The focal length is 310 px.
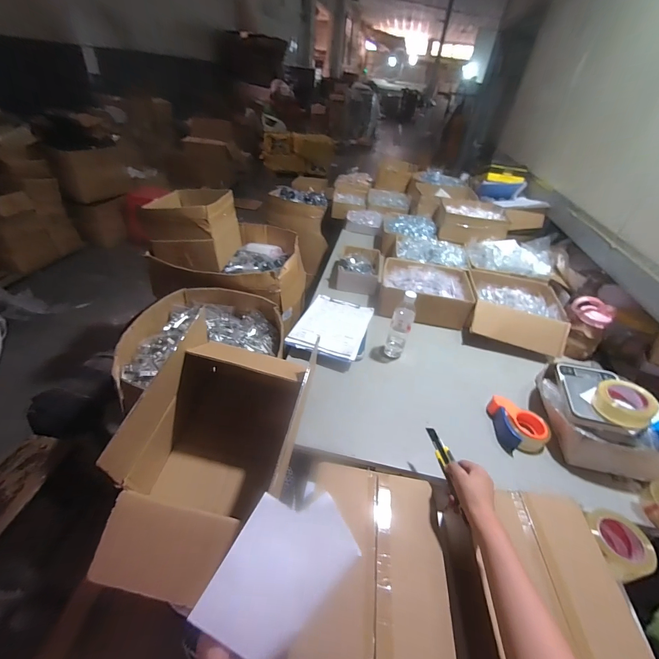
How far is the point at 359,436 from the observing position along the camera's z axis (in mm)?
794

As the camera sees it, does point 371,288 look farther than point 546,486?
Yes

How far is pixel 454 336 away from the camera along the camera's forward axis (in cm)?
114.5

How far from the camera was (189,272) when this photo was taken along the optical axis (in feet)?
3.48

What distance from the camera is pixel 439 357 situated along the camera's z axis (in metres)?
1.05

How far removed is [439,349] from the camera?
108.2cm

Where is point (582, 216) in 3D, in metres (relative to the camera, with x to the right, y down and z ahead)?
(1.026, -0.457, 1.270)

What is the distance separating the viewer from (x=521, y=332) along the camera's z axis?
42.06 inches

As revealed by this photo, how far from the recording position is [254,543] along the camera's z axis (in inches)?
13.27

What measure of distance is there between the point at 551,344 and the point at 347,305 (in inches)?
27.40

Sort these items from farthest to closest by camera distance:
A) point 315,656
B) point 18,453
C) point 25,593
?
point 25,593, point 18,453, point 315,656

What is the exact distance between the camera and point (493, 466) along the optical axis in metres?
0.77

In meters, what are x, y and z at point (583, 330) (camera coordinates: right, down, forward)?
(0.860, 0.004, 1.063)

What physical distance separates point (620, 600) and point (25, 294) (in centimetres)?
299.6

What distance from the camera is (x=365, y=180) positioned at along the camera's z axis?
2.08 metres

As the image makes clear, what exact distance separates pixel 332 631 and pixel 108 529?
36.9 centimetres

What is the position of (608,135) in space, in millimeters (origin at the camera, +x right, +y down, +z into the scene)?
(1139, -789, 1277)

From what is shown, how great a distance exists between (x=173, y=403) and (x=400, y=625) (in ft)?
1.75

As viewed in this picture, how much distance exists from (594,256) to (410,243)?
67.2 cm

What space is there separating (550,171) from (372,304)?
132.4cm

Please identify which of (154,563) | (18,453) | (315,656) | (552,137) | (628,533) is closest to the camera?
(315,656)

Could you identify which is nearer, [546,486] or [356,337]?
[546,486]

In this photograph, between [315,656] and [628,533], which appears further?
[628,533]
